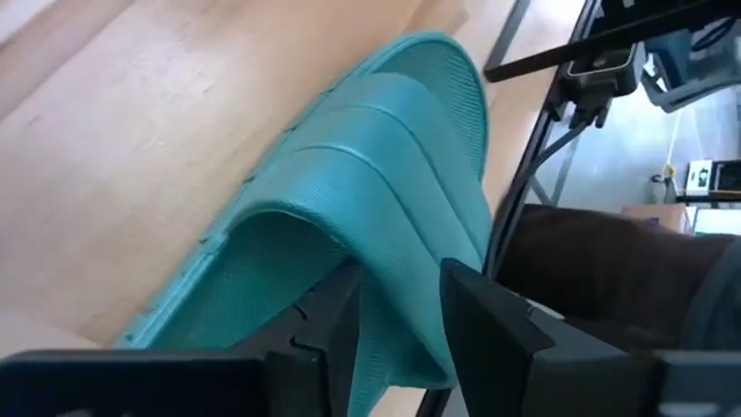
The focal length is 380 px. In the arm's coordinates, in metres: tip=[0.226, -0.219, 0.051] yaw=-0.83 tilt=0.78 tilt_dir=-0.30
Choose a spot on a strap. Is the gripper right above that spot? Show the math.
Strap: at (382, 190)
Going straight down, the gripper lands at: (407, 277)
Error right in the picture ≈ -0.007 m
Error up in the picture ≈ 0.025 m
Picture right, in the arm's axes = (cos(yaw), sin(yaw)) = (cos(-0.83), sin(-0.83)) = (0.675, -0.738)
Picture up, in the arm's axes = (-sin(yaw), cos(yaw)) = (0.738, 0.675)
Move = error right · picture right + error up · picture up = -0.007 · (0.675, -0.738) + 0.025 · (0.738, 0.675) = (0.014, 0.022) m
Goal = tip + move = (0.226, -0.219) + (0.014, 0.022) = (0.240, -0.197) m
Length of the move = √(0.014² + 0.022²) = 0.026 m
Lined up (within 0.02 m)? 0.026 ≥ 0.02, so no
